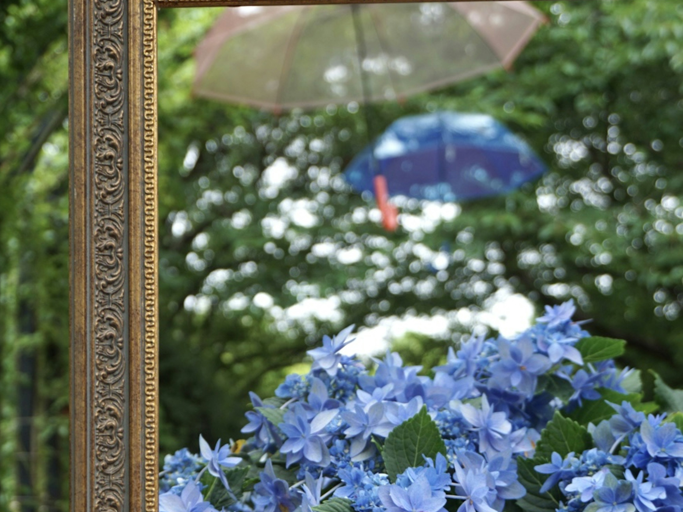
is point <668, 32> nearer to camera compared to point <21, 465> Nope.
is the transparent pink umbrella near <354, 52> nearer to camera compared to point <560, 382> Nope.
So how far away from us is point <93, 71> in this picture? 142 centimeters.
